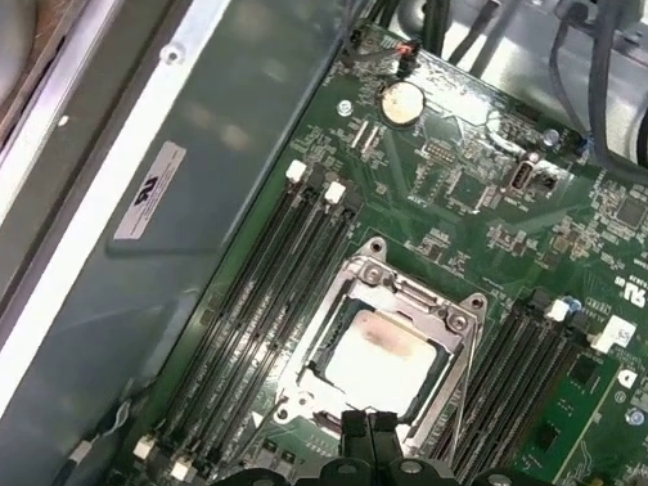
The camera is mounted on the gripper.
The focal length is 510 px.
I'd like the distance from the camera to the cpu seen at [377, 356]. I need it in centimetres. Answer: Close to 24.0cm.
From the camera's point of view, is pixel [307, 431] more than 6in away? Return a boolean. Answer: true
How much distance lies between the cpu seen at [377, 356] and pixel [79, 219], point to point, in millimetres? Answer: Best guess: 165mm.
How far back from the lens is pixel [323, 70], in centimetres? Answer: 24.7cm.
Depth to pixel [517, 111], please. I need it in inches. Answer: The depth is 9.5in.
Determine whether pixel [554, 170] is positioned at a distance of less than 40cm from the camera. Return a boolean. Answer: true
